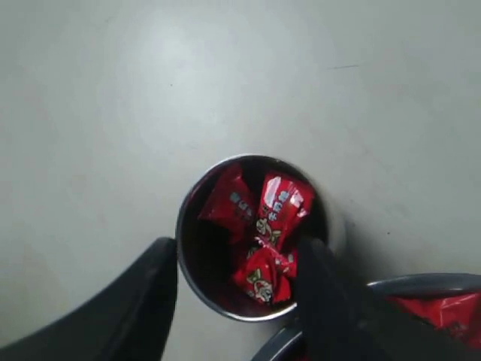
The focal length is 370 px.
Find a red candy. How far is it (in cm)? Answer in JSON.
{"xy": [229, 204], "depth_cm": 16.2}
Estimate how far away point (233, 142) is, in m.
0.24
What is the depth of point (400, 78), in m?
0.22
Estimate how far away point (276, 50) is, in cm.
24.6
